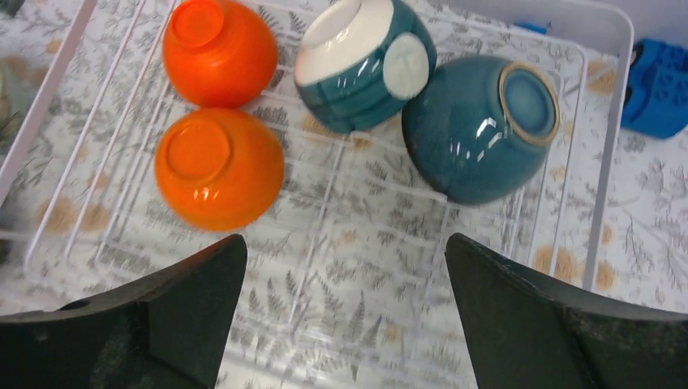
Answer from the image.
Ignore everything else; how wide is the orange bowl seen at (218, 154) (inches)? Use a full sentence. Side to side, the width of the orange bowl seen at (218, 154) is about 4.1 in.
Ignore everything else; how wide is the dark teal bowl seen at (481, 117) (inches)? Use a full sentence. Side to side, the width of the dark teal bowl seen at (481, 117) is about 4.0 in.
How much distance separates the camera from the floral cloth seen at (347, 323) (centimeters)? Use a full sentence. The camera is separated from the floral cloth seen at (347, 323) by 32.4 cm.
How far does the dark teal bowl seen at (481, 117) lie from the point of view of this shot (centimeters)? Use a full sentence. In this image, the depth of the dark teal bowl seen at (481, 117) is roughly 23.0 cm.
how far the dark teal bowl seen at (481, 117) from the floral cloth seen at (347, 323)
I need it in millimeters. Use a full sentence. The distance separating the dark teal bowl seen at (481, 117) and the floral cloth seen at (347, 323) is roughly 213 mm.
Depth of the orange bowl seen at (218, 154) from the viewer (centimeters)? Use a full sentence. The orange bowl seen at (218, 154) appears at a camera distance of 27.5 cm.
